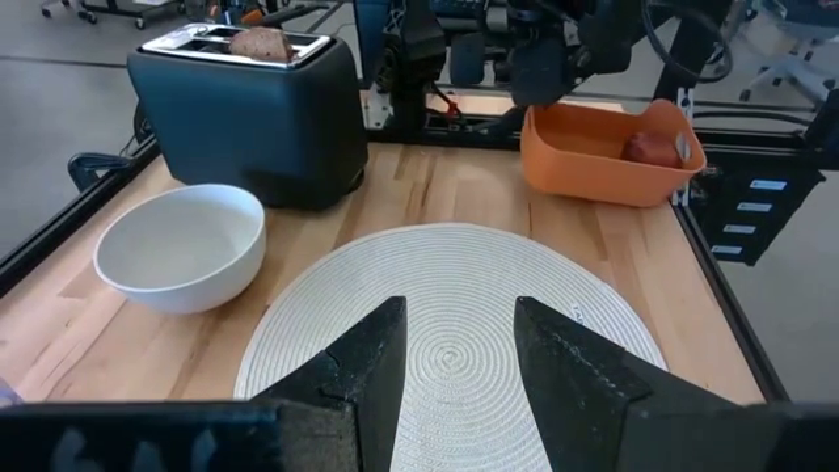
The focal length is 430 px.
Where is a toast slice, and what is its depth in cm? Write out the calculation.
Location: (258, 42)
Opposite edges: (233, 37), (296, 49)
Size in pixels = √((296 - 233)² + (49 - 37)²) = 64 px
True size ≈ 6.8 cm
Depth = focal length × true size / size in pixels = 430 × 6.8 / 64 = 45.7 cm
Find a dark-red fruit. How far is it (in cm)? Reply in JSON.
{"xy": [652, 148], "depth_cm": 54.4}
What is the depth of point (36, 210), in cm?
199.5
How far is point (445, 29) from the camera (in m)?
0.555
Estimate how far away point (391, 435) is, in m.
0.084
